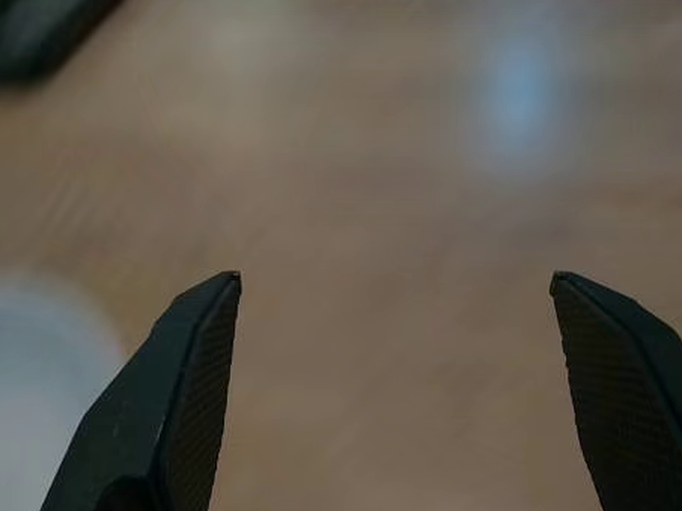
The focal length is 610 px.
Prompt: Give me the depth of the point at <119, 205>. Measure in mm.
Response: around 287 mm

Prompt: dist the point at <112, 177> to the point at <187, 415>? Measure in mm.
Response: around 255 mm

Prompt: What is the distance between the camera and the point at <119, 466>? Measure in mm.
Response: around 65 mm

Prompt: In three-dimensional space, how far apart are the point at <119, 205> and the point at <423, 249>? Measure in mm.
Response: around 146 mm

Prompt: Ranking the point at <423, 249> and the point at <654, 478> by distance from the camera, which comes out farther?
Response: the point at <423, 249>

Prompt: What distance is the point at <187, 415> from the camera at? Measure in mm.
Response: around 75 mm

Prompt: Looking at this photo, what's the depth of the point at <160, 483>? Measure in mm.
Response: around 68 mm

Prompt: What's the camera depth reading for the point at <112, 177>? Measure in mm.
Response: around 304 mm

